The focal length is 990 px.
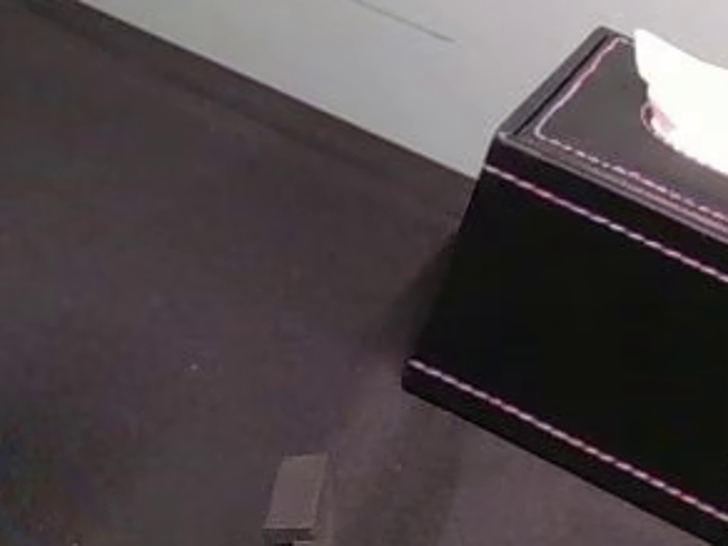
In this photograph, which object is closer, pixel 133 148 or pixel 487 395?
pixel 487 395

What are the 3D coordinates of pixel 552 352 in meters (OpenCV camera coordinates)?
(0.055, 0.023, 0.285)

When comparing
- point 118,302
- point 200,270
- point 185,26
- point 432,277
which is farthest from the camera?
point 185,26

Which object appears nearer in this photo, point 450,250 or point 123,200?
point 123,200

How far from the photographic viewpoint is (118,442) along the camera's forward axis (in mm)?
272

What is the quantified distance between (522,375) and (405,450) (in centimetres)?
4.1

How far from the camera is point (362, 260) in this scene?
1.198ft

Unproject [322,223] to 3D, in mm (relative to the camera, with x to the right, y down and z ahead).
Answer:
(-15, -19, 379)

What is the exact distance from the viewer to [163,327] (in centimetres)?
31.2

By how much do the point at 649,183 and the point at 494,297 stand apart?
0.056 m

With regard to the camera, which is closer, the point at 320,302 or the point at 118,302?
the point at 118,302

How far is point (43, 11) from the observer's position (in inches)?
18.02

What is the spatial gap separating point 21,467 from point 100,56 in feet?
0.766

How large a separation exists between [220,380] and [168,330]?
0.083 ft

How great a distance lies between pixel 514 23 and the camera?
2.163 ft

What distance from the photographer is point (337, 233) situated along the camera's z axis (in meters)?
0.377

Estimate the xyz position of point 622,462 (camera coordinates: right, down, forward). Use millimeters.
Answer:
(78, 57, 291)

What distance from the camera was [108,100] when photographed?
41.0cm

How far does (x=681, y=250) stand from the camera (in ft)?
0.827

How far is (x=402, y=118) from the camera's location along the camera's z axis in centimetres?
73.2

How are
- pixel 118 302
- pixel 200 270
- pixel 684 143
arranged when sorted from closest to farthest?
pixel 684 143 → pixel 118 302 → pixel 200 270

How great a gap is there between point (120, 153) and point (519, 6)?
1.183 feet

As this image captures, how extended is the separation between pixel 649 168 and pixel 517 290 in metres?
0.051
